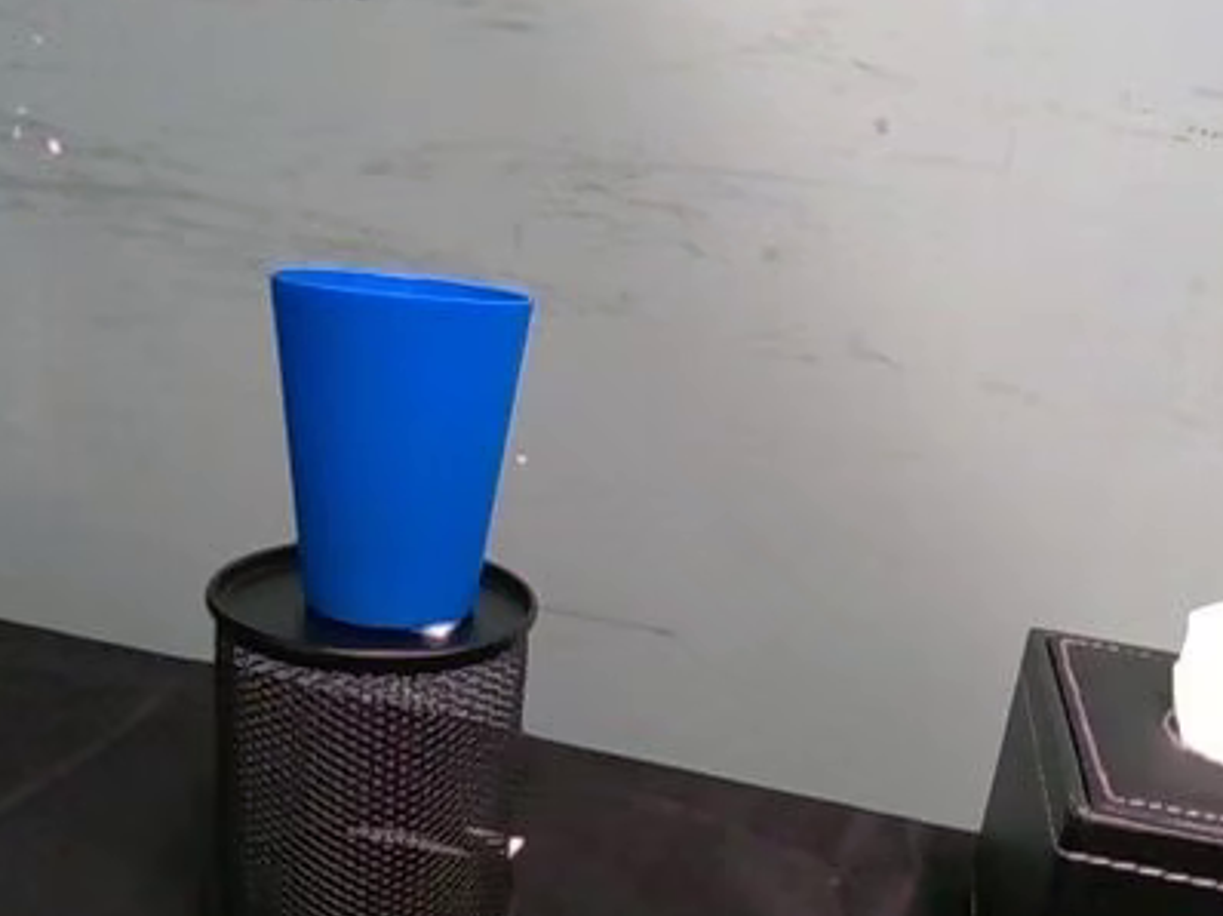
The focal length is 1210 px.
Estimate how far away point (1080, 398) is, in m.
0.63
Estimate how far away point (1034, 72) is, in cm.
58.7
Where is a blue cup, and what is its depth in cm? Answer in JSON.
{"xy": [401, 364], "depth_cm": 27.0}
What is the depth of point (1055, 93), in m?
0.59
